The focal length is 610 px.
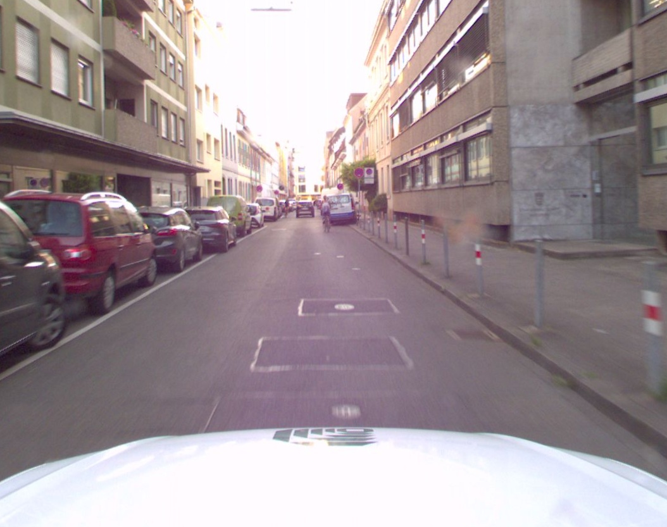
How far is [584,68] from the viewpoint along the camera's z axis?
49.1 ft

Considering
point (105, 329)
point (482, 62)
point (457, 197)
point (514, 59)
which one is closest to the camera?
point (105, 329)

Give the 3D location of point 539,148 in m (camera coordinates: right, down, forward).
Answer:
(5.30, -2.93, 15.75)

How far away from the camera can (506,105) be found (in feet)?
51.7

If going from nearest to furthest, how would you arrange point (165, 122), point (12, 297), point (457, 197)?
point (12, 297), point (457, 197), point (165, 122)

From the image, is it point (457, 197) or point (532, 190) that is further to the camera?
point (457, 197)

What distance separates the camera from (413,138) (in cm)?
2864

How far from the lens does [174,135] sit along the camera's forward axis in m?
29.6

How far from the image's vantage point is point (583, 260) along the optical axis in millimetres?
12670

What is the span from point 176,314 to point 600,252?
8892 millimetres

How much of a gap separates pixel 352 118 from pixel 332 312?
214 ft

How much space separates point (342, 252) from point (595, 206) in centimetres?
695

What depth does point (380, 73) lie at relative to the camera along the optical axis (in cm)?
4181

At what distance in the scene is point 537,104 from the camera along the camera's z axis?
15.7 metres

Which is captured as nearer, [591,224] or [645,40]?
[645,40]

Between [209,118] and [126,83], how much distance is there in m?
14.7

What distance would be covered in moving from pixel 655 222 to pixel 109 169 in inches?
622

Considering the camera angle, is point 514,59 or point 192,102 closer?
point 514,59

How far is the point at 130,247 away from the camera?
9871mm

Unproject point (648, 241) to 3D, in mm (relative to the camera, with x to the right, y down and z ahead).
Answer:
(7390, -546, 14654)

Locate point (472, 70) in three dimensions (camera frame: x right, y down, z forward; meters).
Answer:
(4.23, -5.79, 18.24)

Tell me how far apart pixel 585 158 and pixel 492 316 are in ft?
31.9

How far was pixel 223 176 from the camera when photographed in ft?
143
